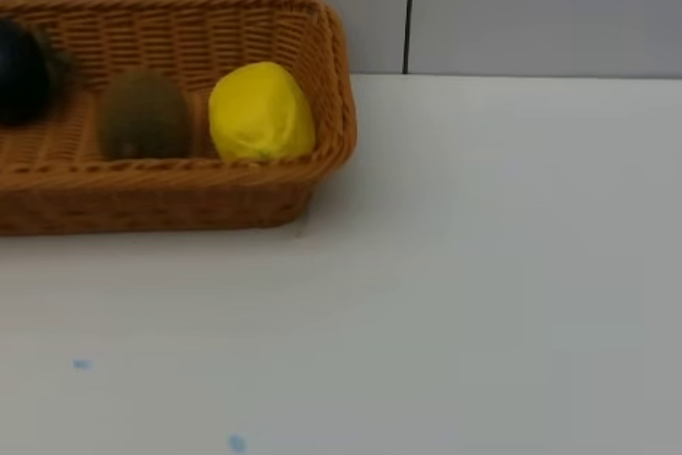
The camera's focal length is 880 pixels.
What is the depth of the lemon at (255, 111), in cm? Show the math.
Real size ≈ 6.1 cm
Edge pixels: (208, 118), (310, 105)
Apparent size = sqrt((310 - 208)^2 + (118 - 105)^2) = 103 px
Depth = focal length * real size / apparent size = 880 * 6.1 / 103 = 52.1 cm
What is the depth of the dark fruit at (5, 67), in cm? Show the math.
Real size ≈ 6.4 cm
Edge pixels: (5, 19), (5, 123)
Apparent size = 123 - 19 = 104 px
Depth = focal length * real size / apparent size = 880 * 6.4 / 104 = 54.2 cm
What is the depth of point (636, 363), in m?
0.484
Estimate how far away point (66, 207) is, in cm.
50.3
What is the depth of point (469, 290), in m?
0.515
